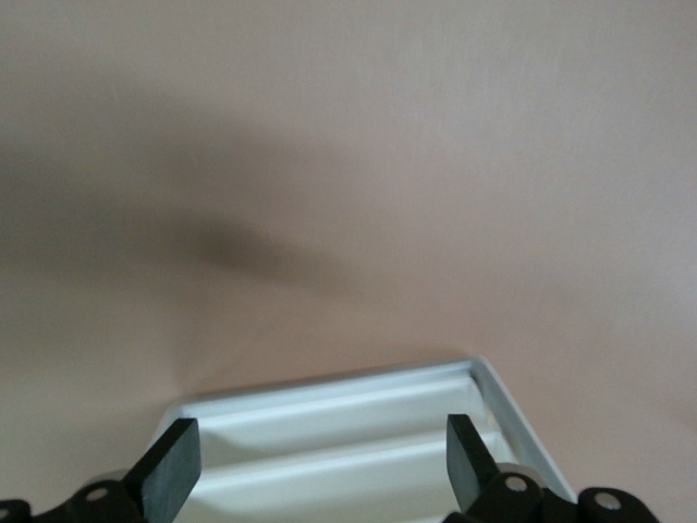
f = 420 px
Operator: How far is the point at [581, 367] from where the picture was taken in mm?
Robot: 396
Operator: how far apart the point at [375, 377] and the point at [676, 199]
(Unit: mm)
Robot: 286
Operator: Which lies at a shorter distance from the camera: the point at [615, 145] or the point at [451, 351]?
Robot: point at [615, 145]
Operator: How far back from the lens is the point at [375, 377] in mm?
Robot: 368
